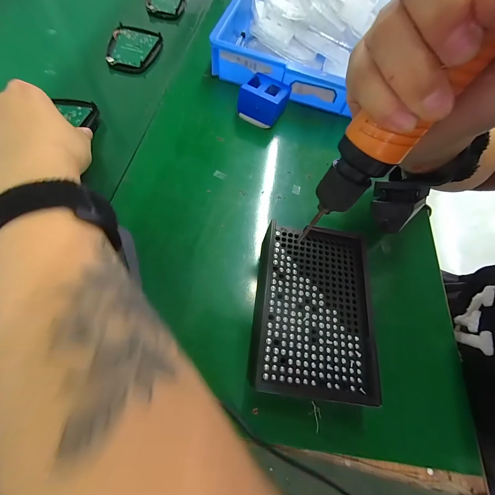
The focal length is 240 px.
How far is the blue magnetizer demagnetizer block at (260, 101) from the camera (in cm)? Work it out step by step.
Endpoints: (271, 77), (250, 123)
Actual span: about 6.3 cm
Span in the image = sqrt((271 - 250)^2 + (123 - 77)^2) = 51 px
Depth = focal length * actual span / span in the image = 240 * 6.3 / 51 = 29.6 cm
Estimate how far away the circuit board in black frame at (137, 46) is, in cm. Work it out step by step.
Endpoints: (108, 43), (158, 55)
Actual span: about 7.1 cm
Span in the image = sqrt((158 - 108)^2 + (55 - 43)^2) = 51 px
Depth = focal length * actual span / span in the image = 240 * 7.1 / 51 = 33.4 cm
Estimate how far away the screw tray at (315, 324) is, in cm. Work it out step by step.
Endpoints: (315, 227), (315, 400)
Actual span: about 14.9 cm
Span in the image = 400 - 227 = 173 px
Depth = focal length * actual span / span in the image = 240 * 14.9 / 173 = 20.7 cm
